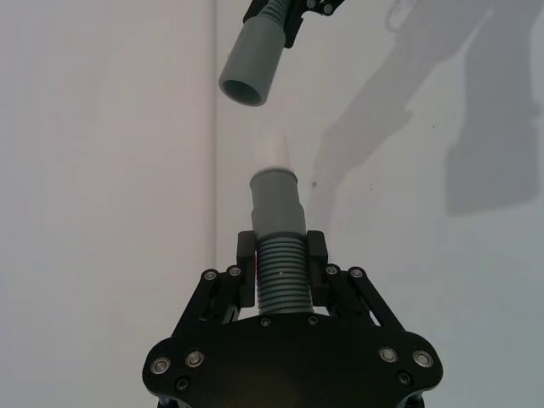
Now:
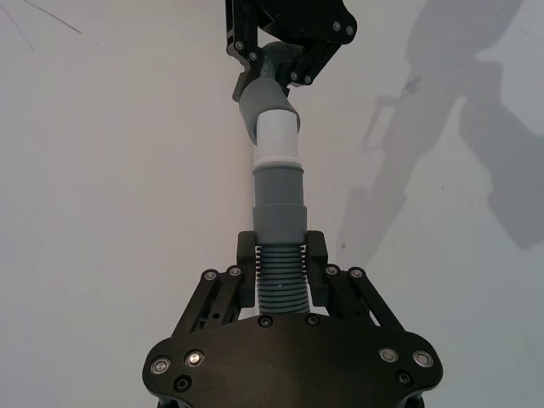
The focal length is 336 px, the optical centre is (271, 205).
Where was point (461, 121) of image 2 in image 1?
[468, 45]
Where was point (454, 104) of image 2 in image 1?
[461, 22]
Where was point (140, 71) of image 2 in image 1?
out of view
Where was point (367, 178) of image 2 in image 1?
[350, 106]
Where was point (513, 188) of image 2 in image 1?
[517, 130]
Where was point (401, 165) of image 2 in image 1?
[390, 93]
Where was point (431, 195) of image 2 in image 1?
[421, 131]
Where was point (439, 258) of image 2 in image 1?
[423, 205]
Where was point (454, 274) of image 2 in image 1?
[437, 223]
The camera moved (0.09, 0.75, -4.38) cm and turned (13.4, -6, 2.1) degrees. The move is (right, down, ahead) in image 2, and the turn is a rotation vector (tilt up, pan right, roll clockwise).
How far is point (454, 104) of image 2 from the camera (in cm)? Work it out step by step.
Same point in image 1: (461, 22)
Lens distortion: small
Without the rotation = (461, 22) rotated by (-13.4, 6, -2.1) degrees = (484, 99)
Parallax in x = 484 - 454 = 30 px
Pixels from centre = 484 - 271 = 213 px
Depth = (focal length × move right - pixels from centre × move ahead) / parallax = (336 × 0.09 - 213 × (-4.38)) / 30 = (30.24 - (-932.94)) / 30 = 963.18 / 30 = 32.1 cm
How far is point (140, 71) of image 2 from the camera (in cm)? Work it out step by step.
Same point in image 1: out of view, so can't triangulate
Depth ≈ 40.6 cm
